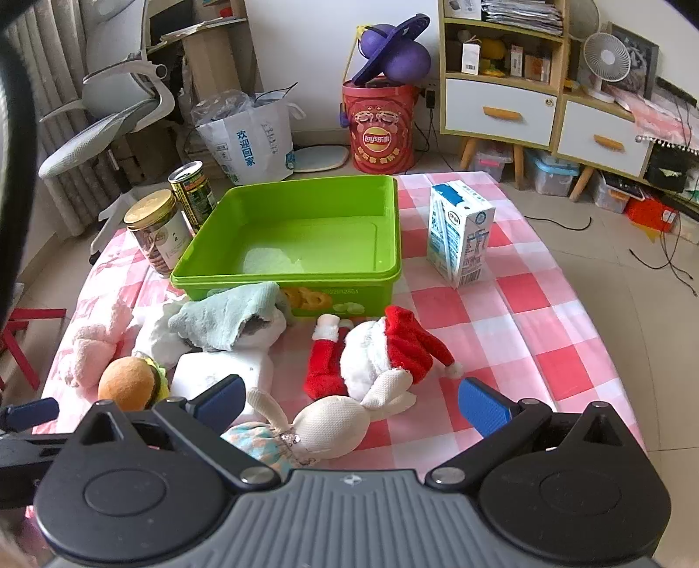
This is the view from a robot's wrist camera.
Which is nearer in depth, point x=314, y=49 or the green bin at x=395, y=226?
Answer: green bin at x=395, y=226
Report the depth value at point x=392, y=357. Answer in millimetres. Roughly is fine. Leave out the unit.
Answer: 241
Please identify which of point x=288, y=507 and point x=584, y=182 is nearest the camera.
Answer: point x=288, y=507
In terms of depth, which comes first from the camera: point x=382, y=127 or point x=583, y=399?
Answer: point x=583, y=399
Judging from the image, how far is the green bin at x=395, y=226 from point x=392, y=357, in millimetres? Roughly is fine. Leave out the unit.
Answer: 153
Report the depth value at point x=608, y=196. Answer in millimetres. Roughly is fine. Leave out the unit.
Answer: 883
